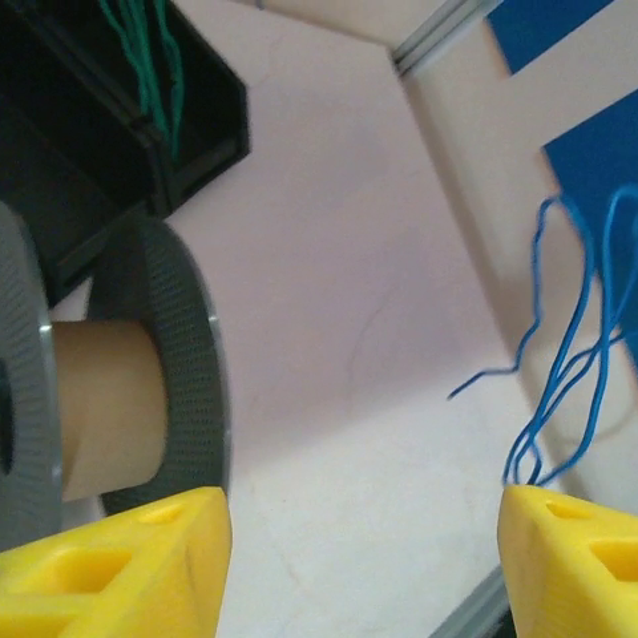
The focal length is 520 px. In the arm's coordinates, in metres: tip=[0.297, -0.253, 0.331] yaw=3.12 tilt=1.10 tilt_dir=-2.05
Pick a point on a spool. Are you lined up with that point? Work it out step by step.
Spool: pixel (89, 399)
Where the gripper would land, going straight down: (20, 564)
Gap right in the image: about -0.013 m (as if seen from straight overhead; perspective puts the point's pixel right of the landing spot)
Gap up in the image: about 0.063 m
Image right, in the arm's axes = (cos(yaw), sin(yaw)) = (cos(3.12), sin(3.12)) = (-1.000, 0.022)
Image up, in the arm's axes = (-sin(yaw), cos(yaw)) = (-0.022, -1.000)
Move = gap right * image right + gap up * image up = -0.013 * (-1.000, 0.022) + 0.063 * (-0.022, -1.000) = (0.012, -0.063) m
New position = tip + move = (0.297, -0.253) + (0.012, -0.063) = (0.309, -0.316) m
Distance to move = sqrt(0.012^2 + (-0.063)^2) = 0.064 m
Lined up (within 0.02 m)? 0.064 >= 0.02, so no
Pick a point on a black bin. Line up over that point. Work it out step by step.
Black bin: pixel (89, 120)
Where the gripper would land, going straight down: (20, 564)
Gap right in the image: about -0.040 m (as if seen from straight overhead; perspective puts the point's pixel right of the landing spot)
Gap up in the image: about 0.284 m
Image right, in the arm's axes = (cos(yaw), sin(yaw)) = (cos(3.12), sin(3.12)) = (-1.000, 0.022)
Image up, in the arm's axes = (-sin(yaw), cos(yaw)) = (-0.022, -1.000)
Move = gap right * image right + gap up * image up = -0.040 * (-1.000, 0.022) + 0.284 * (-0.022, -1.000) = (0.034, -0.285) m
New position = tip + move = (0.297, -0.253) + (0.034, -0.285) = (0.331, -0.538) m
Distance to move = sqrt(0.034^2 + (-0.285)^2) = 0.287 m
Lined up to begin with (within 0.02 m)? 0.287 >= 0.02, so no
